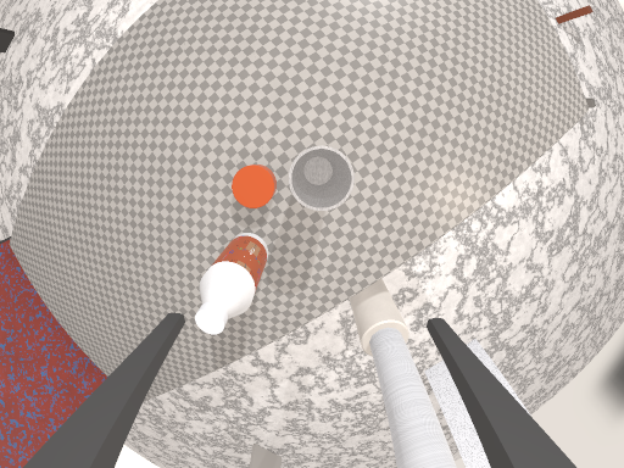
Compute the depth of the cylinder at (x=254, y=185) in camera coordinates. (Unit: cm) Leave out the unit.
Answer:
34.2
At what distance from the camera does point (x=133, y=101) appear (cm)? Leave out the unit.
Answer:
32.1
From this vantage point, how far off is the bottle at (x=230, y=282) (cm)? Leave out the unit.
Answer:
26.1
Given point (x=81, y=371) and point (x=462, y=150), return the one closer to the camera.
Answer:
point (x=462, y=150)
Could you check which is nearer to the camera, the cup at (x=321, y=177) or point (x=560, y=162)?
Answer:
cup at (x=321, y=177)
Determine whether point (x=423, y=254) is positioned farther from the camera than point (x=170, y=198).
Answer:
yes
depth from camera for point (x=315, y=407)
(Unit: cm) Leave out the unit.
Answer:
183.1
Point (x=423, y=254) to the bottle at (x=230, y=282), how far (cm)? Leave out the unit.
Answer:
136.7
